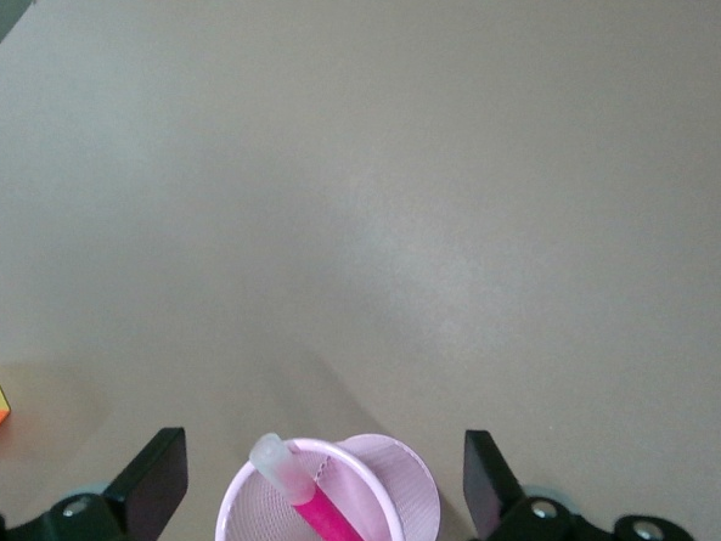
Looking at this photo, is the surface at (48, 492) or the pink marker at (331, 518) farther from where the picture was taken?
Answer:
surface at (48, 492)
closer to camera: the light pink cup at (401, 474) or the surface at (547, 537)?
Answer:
surface at (547, 537)
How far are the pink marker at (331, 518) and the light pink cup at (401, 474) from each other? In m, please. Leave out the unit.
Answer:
0.042
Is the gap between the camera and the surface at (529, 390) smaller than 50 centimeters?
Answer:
Yep.
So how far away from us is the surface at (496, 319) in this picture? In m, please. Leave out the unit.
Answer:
0.285
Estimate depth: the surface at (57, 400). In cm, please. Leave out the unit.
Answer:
39.1
